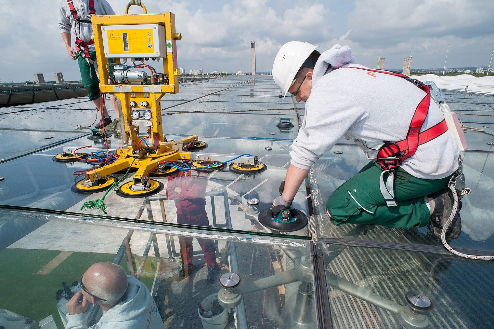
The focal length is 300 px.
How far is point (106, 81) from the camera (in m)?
2.266
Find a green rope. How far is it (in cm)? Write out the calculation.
Position in the image: (99, 201)
Opposite edges: (81, 210), (135, 159)
Span in pixels = √((135 − 81)² + (210 − 159)²) = 74 px
Actual span ≈ 46.0 cm
Depth = focal length × actual span / span in pixels = 300 × 46.0 / 74 = 186.5 cm
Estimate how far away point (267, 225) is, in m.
1.637
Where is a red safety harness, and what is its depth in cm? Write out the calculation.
Position in the image: (407, 144)
Opposite edges: (387, 205), (421, 82)
Span in pixels = √((421 − 387)² + (205 − 82)²) = 128 px
Actual span ≈ 60.1 cm
Depth = focal length × actual span / span in pixels = 300 × 60.1 / 128 = 140.9 cm
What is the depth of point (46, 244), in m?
1.548
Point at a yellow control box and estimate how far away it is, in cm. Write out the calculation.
Position in the image: (134, 41)
Opposite edges: (102, 40), (165, 41)
Span in pixels = √((165 − 102)² + (41 − 40)²) = 63 px
Actual span ≈ 43.9 cm
Depth = focal length × actual span / span in pixels = 300 × 43.9 / 63 = 209.0 cm
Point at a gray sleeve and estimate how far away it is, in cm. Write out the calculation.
Position in the image: (324, 122)
Opposite edges: (295, 165), (346, 93)
Span in pixels = √((346 − 295)² + (165 − 93)²) = 88 px
Actual span ≈ 40.1 cm
Depth = focal length × actual span / span in pixels = 300 × 40.1 / 88 = 136.7 cm
